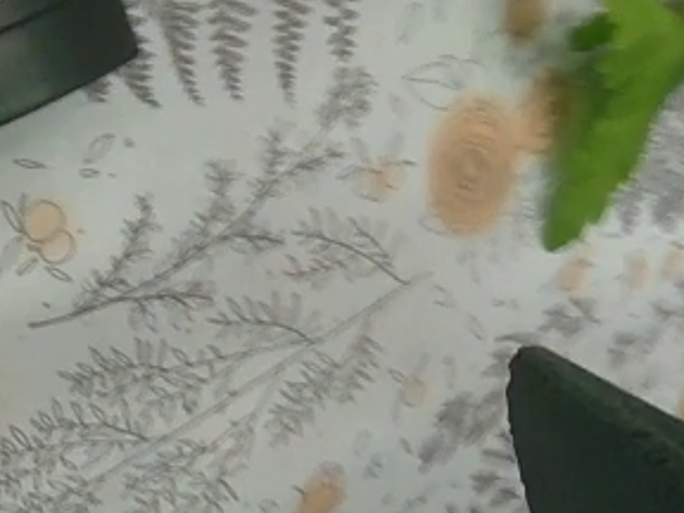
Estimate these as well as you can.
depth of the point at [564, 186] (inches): 13.5
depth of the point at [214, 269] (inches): 9.8
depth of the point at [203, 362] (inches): 9.9
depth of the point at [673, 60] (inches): 13.1
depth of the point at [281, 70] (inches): 9.9
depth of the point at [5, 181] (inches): 8.0
